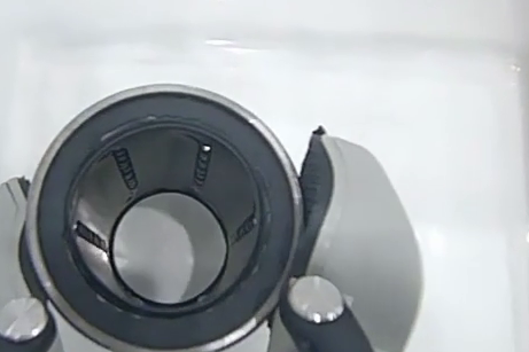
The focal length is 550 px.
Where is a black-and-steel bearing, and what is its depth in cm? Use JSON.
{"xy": [57, 223], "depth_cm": 10.7}
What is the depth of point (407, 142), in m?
0.176
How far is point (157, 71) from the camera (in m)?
0.178
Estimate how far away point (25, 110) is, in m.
0.175
